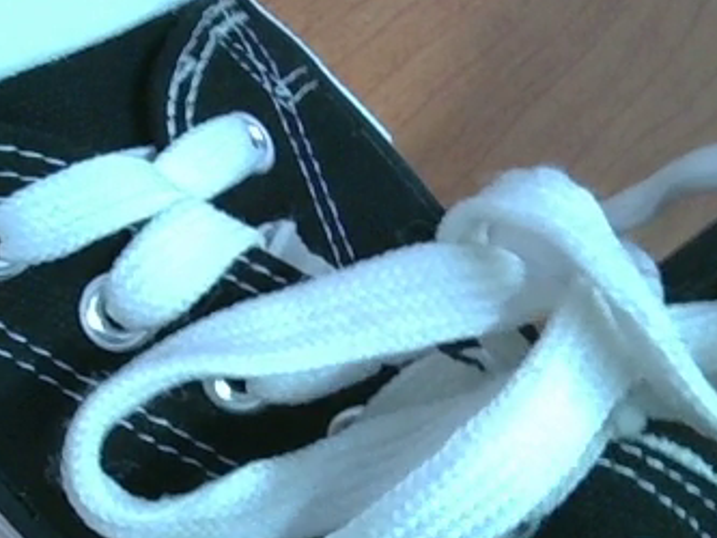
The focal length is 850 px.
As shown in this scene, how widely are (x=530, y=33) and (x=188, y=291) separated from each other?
13.6 cm

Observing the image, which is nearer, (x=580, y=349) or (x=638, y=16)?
(x=580, y=349)

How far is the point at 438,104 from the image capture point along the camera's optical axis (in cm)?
18.5

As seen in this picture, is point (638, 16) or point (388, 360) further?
point (638, 16)

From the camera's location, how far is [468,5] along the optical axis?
20.1 cm

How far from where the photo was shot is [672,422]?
9.7cm

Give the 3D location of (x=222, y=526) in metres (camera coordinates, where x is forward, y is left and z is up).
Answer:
(0.084, 0.014, -0.026)

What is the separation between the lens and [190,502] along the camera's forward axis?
0.276 ft

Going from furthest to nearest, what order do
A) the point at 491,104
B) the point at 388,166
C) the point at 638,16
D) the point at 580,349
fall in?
the point at 638,16
the point at 491,104
the point at 388,166
the point at 580,349

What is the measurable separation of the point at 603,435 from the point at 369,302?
0.103 feet

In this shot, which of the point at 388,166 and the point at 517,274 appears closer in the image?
the point at 517,274

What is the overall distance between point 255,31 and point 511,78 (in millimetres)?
79

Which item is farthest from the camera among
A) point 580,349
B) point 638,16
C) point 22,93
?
point 638,16

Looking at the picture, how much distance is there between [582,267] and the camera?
0.082 m

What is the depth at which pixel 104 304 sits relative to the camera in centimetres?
9.6

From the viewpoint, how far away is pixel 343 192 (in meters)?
0.130

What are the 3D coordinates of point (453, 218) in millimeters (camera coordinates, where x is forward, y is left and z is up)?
(89, -9, 5)

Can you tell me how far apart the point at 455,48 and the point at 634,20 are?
5.4 centimetres

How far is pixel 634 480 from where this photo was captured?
0.318 feet

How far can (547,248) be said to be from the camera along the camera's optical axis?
0.084 metres

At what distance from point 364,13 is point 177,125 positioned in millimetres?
86

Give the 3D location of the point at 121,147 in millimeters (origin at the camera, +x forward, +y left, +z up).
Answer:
(110, 31, 16)

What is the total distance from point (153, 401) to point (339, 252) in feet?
0.127
